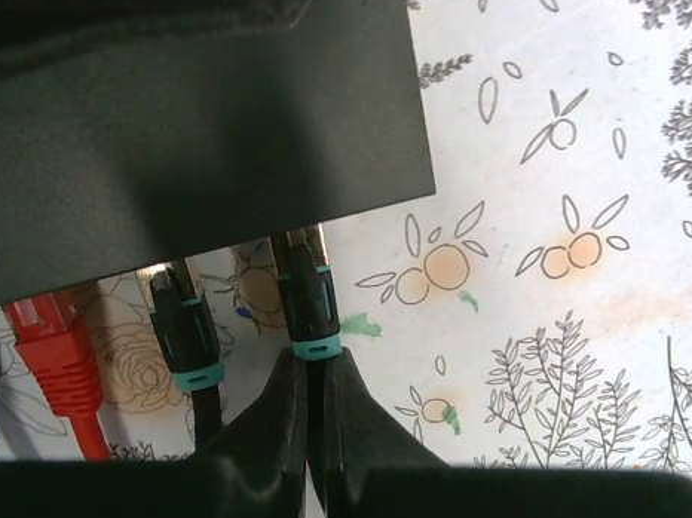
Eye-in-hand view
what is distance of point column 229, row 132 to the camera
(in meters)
0.10
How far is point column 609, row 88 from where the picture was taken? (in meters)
0.14
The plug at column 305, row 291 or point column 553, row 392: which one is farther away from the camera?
point column 553, row 392
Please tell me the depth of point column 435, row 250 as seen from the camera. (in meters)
0.15
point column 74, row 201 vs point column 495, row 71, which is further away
point column 495, row 71
